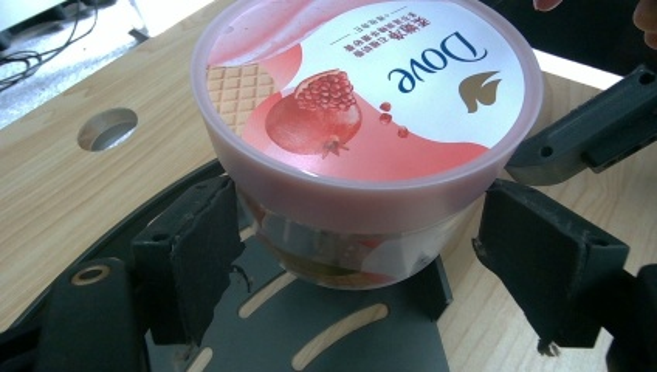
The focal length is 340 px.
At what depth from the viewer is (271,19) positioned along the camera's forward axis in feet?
0.298

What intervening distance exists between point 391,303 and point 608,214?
14.4cm

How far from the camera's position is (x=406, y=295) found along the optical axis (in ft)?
0.596

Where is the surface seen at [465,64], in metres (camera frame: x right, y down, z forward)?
(0.033, -0.030, 0.082)

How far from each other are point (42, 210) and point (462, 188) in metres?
0.287

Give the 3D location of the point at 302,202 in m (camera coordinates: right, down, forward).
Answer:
(-0.005, 0.003, 0.068)

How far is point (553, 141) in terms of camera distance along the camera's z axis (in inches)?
3.59

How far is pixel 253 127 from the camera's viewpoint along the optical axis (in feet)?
0.236

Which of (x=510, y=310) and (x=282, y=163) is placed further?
(x=510, y=310)

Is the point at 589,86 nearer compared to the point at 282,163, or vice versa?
the point at 282,163

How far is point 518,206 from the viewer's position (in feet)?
0.258

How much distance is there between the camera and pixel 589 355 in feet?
0.527

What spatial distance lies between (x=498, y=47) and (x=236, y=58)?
0.215 feet

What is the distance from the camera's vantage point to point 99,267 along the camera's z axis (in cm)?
6.4

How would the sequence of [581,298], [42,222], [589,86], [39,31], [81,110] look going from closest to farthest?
1. [581,298]
2. [42,222]
3. [589,86]
4. [81,110]
5. [39,31]

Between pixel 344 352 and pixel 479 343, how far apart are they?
0.222 ft

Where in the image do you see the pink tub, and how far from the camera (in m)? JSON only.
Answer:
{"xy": [364, 117], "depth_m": 0.073}

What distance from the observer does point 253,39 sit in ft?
0.284
